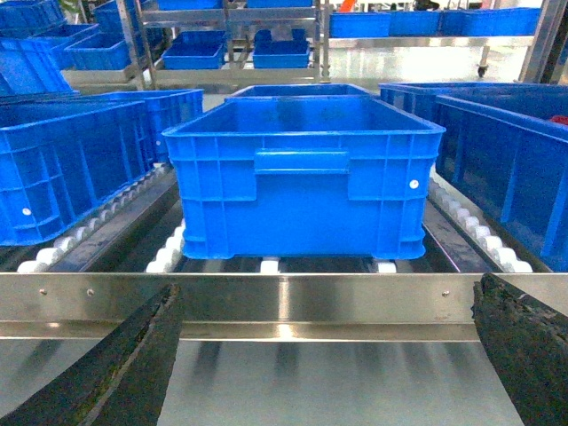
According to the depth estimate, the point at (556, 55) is 99.2 centimetres from the camera.
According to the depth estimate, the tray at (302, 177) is 40.2 centimetres from the camera.
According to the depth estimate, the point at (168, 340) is 8.8 centimetres from the camera.
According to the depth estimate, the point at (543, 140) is 42.9 centimetres from the camera.
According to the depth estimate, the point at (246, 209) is 42.6 centimetres from the camera.
